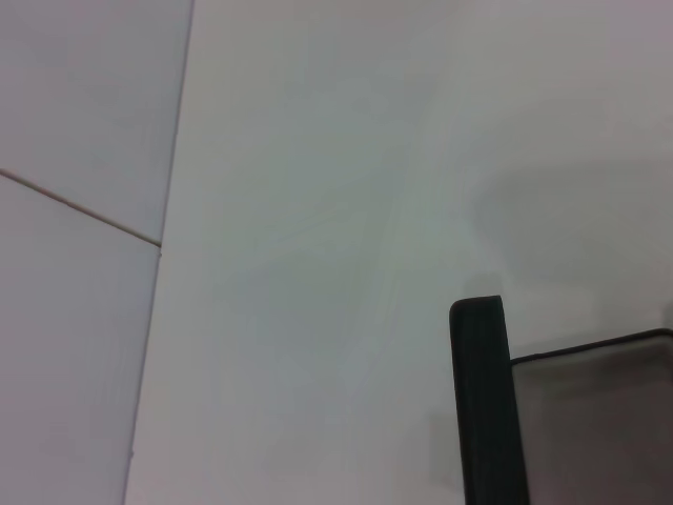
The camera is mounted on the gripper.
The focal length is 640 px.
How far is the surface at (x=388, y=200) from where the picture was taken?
13.4 in

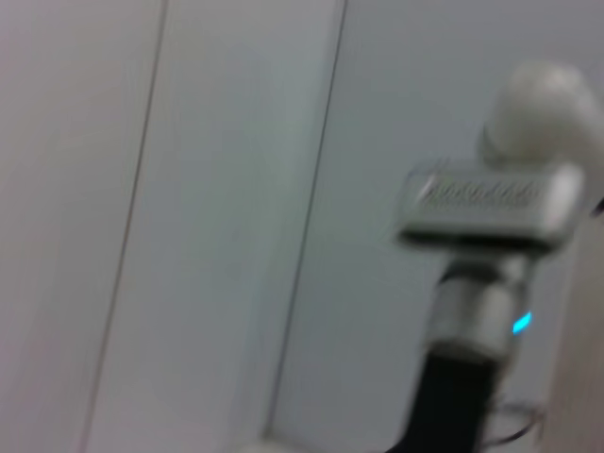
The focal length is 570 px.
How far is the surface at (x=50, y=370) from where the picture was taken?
20.7 in

